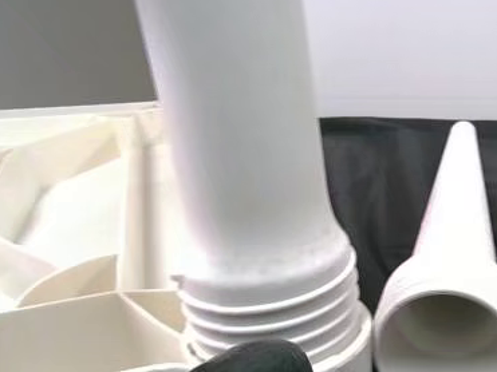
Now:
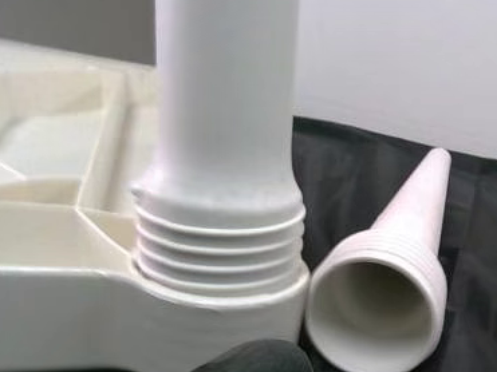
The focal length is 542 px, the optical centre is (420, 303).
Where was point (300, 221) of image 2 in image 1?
[353, 268]
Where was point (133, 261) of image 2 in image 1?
[188, 346]
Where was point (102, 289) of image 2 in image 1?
out of view
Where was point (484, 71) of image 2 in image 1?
[493, 28]
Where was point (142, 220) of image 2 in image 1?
[190, 307]
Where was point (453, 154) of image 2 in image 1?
[477, 125]
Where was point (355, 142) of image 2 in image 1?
[374, 133]
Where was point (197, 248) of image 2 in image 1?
[253, 327]
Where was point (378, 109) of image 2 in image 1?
[390, 92]
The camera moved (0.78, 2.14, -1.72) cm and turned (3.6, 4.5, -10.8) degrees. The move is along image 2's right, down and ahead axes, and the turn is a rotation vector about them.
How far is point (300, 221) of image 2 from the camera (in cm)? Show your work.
Match in image 1: (353, 268)
Lens distortion: small
With the camera's turn undone = (353, 268) rotated by (-3.6, -4.5, 10.8) degrees = (314, 286)
Shift in y = 286 − 221 = 65 px
Pixels from centre = 286 − 303 = -17 px
Depth = (focal length × move down − pixels from centre × move ahead) / shift = (542 × 2.14 − (-17) × (-1.72)) / 65 = (1159.88 − 29.24) / 65 = 1130.64 / 65 = 17.4 cm
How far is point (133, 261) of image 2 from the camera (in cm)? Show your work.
Match in image 1: (188, 346)
Lens distortion: small
With the camera's turn undone = (188, 346) rotated by (-3.6, -4.5, 10.8) degrees = (127, 332)
Shift in y = 332 − 261 = 71 px
Pixels from centre = 332 − 303 = 29 px
Depth = (focal length × move down − pixels from centre × move ahead) / shift = (542 × 2.14 − 29 × (-1.72)) / 71 = (1159.88 − (-49.88)) / 71 = 1209.76 / 71 = 17.0 cm
